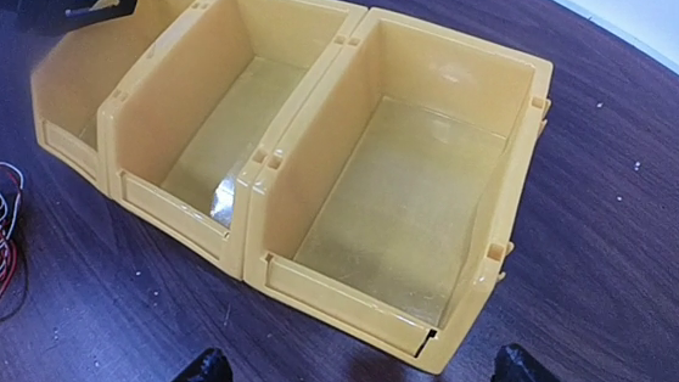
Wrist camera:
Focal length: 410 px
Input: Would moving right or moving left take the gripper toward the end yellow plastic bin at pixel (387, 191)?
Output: right
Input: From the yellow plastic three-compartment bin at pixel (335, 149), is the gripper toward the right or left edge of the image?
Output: right
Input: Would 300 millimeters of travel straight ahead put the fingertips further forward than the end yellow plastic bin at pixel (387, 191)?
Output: yes
